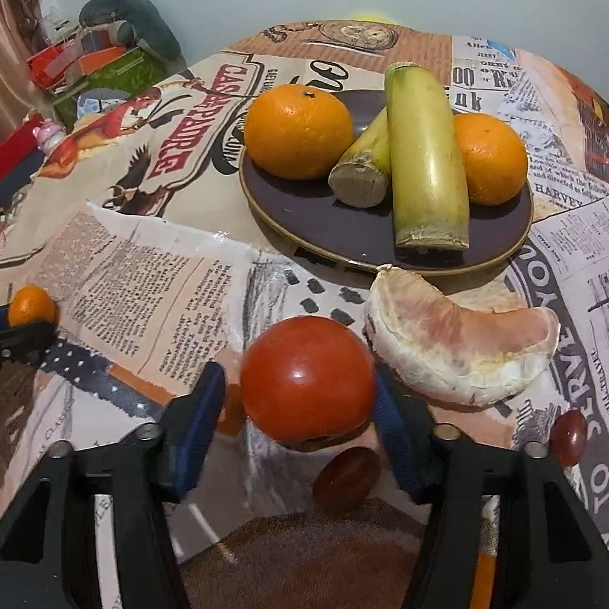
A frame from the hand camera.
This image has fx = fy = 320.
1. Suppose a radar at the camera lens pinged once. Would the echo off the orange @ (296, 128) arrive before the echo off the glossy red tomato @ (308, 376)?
No
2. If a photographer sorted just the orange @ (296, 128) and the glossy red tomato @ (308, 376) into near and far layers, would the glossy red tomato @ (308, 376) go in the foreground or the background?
The foreground
